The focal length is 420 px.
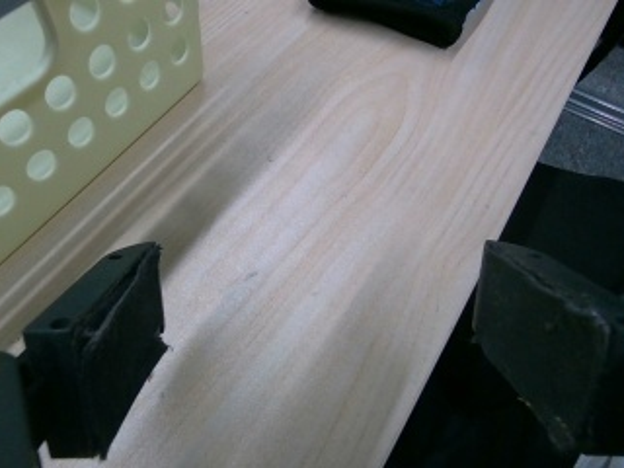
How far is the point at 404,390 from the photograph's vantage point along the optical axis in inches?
4.51

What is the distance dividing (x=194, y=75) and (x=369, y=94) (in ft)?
0.23

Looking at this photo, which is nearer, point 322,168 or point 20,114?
point 20,114

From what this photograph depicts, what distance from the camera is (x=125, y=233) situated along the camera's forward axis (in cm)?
12.8

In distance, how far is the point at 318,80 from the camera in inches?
6.79

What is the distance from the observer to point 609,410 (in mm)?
66

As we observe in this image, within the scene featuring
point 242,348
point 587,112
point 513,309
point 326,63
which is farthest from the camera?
point 587,112

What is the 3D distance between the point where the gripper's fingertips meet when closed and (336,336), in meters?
0.02

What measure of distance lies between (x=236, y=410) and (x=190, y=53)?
0.390ft

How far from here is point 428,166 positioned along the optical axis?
0.15m

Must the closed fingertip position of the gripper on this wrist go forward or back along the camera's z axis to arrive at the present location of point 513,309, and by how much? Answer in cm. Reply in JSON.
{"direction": "back", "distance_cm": 2.9}

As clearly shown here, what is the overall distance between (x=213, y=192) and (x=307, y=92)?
60mm

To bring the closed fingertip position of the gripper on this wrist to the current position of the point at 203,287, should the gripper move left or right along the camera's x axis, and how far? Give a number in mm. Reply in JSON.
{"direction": "left", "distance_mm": 35}

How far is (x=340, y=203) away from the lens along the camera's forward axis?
0.14 metres

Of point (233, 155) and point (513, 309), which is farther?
point (233, 155)

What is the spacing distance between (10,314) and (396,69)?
0.17m

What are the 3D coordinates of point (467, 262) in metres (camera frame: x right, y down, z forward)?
(0.049, 0.009, 0.137)

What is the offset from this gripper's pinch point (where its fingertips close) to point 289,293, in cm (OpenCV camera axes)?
(-1.0, 1.1, 1.2)

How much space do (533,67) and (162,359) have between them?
0.19m

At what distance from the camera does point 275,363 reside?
11.4 cm

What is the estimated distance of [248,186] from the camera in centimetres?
14.3

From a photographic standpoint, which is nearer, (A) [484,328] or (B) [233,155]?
(A) [484,328]

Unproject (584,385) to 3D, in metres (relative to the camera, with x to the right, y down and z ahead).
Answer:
(0.041, 0.023, 0.067)

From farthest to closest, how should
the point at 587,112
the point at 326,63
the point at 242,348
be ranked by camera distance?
the point at 587,112 > the point at 326,63 > the point at 242,348

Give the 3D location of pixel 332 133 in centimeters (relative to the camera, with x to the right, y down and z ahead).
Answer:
(0.7, -3.7, 15.8)

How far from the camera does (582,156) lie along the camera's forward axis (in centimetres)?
110.8

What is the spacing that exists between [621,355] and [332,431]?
67 mm
